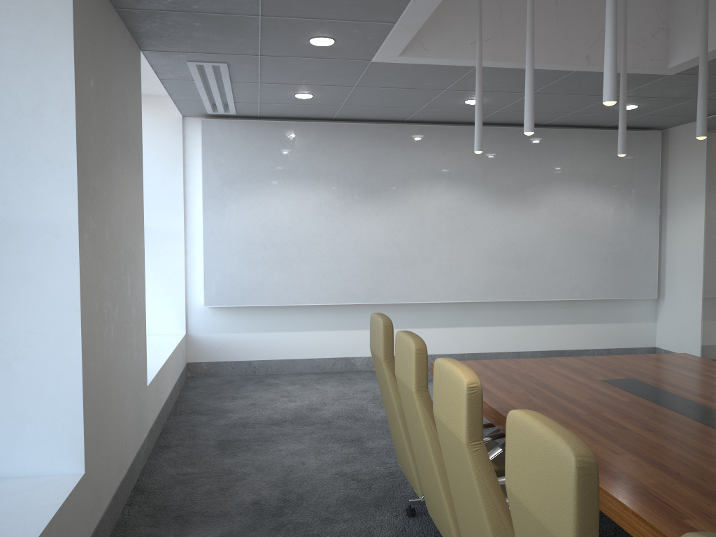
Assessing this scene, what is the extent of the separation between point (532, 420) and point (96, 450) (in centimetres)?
291

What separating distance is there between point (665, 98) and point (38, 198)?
22.1 feet

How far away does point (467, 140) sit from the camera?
28.4 feet

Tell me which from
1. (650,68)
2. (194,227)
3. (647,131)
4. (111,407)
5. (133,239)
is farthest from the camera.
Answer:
(647,131)

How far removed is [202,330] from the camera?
8.43 metres

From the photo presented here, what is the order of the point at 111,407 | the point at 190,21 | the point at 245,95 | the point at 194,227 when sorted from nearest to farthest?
the point at 111,407 → the point at 190,21 → the point at 245,95 → the point at 194,227

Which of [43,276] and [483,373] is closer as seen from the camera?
[43,276]

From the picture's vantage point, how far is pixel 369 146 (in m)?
8.45

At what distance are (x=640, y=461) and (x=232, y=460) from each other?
11.5 ft

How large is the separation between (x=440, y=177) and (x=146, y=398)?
502cm

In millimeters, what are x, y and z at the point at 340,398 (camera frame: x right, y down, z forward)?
(-211, 1534, 7334)

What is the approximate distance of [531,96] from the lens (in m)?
4.26

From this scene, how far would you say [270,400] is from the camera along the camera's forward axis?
7247mm

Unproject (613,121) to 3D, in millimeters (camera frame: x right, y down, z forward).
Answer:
(3556, -2048, 8629)

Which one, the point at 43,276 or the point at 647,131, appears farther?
the point at 647,131

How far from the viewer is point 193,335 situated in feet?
27.6

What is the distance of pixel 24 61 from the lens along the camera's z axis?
10.8ft

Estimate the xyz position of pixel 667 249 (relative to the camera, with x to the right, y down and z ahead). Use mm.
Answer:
(4617, -287, 9252)

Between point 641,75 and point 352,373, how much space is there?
5084 mm

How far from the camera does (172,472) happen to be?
16.6 ft

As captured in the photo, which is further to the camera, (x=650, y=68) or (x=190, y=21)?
(x=650, y=68)

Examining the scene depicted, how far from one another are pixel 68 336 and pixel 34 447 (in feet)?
2.09

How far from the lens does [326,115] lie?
26.7 feet
